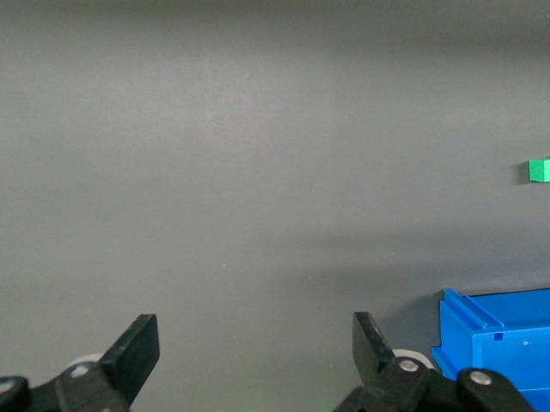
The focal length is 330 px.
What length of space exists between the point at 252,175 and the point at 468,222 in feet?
1.29

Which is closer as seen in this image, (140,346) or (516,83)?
(140,346)

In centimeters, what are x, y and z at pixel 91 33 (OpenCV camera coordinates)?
(-31.2, -29.6, 55.3)

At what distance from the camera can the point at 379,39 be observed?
541 mm

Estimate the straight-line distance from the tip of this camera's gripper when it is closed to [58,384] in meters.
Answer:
0.09

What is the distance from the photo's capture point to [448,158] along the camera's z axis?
57.1 cm

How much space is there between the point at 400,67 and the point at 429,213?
0.25 metres

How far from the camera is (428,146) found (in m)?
0.57

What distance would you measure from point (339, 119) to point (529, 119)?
32.0cm

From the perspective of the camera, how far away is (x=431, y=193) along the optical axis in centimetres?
58.2

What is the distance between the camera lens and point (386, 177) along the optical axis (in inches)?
22.81

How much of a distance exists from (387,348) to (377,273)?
517 mm

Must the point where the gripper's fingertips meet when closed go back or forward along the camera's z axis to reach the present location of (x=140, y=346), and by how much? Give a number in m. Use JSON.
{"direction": "back", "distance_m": 0.032}

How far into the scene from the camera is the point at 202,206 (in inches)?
23.55

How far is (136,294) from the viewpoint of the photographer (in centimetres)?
63.2

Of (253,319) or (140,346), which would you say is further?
(253,319)

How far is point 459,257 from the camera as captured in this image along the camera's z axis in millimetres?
600

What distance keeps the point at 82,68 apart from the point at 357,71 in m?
0.46

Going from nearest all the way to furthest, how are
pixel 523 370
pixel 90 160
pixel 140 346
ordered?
pixel 140 346, pixel 90 160, pixel 523 370

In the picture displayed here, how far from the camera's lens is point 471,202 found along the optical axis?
22.95 inches

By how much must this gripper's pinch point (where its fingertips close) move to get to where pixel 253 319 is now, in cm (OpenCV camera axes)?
(-3.5, 14.7, 46.9)

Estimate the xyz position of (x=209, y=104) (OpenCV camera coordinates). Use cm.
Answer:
(-11.7, -18.0, 56.7)

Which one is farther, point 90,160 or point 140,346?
point 90,160

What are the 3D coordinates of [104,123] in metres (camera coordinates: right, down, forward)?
(-0.303, -0.151, 0.578)

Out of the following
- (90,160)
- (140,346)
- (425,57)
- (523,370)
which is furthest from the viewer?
(523,370)

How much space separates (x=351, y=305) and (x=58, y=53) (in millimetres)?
679

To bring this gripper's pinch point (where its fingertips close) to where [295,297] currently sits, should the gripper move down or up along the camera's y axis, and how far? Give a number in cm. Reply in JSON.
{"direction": "down", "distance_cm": 10.2}
